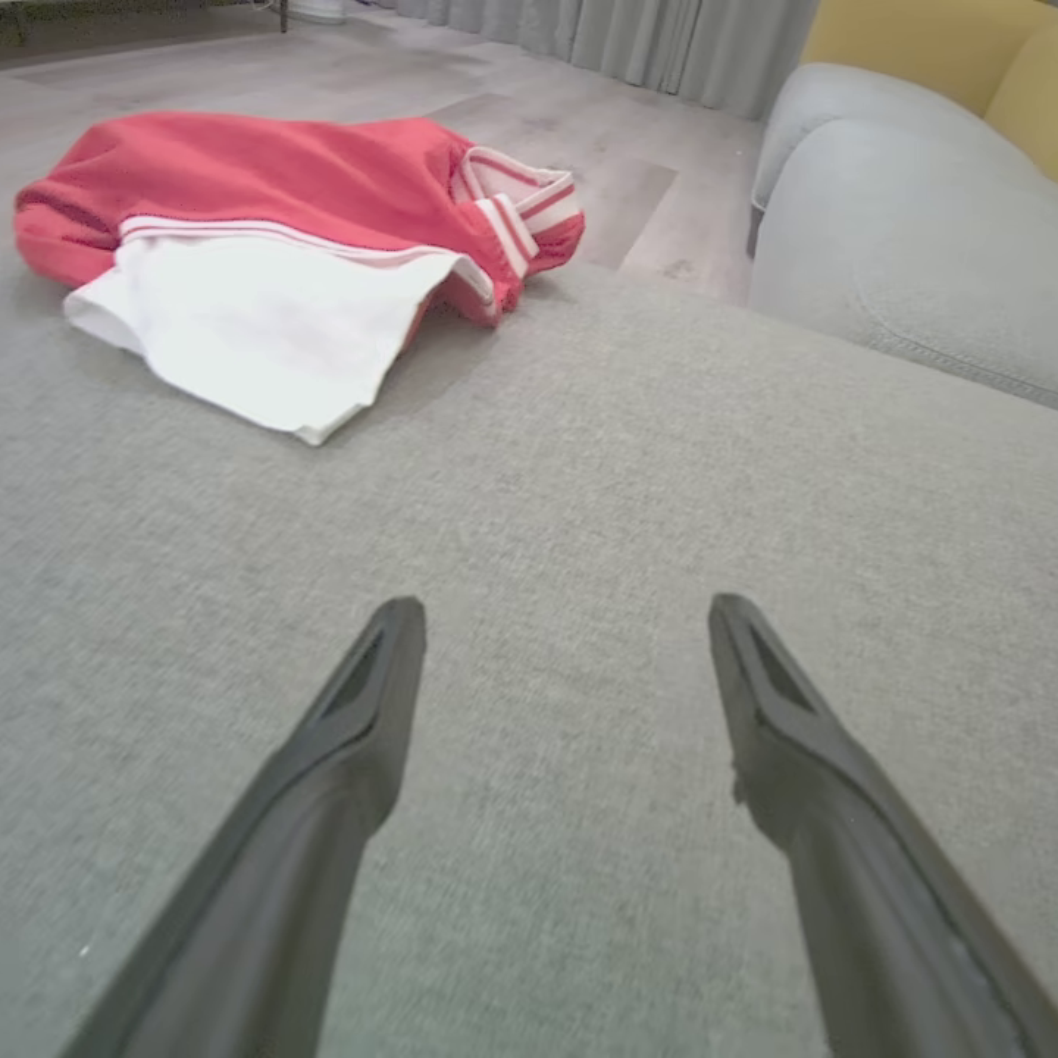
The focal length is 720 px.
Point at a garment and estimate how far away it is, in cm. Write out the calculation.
Pixel: (259, 240)
Edge pixels: (38, 272), (521, 285)
Size in pixels = √((521 - 38)² + (285 - 272)²) = 483 px
Physical size ≈ 18.9 cm
Depth = focal length · physical size / size in pixels = 720 · 18.9 / 483 = 28.2 cm
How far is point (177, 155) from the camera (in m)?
0.298
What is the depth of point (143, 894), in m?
0.138
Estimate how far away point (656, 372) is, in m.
0.308
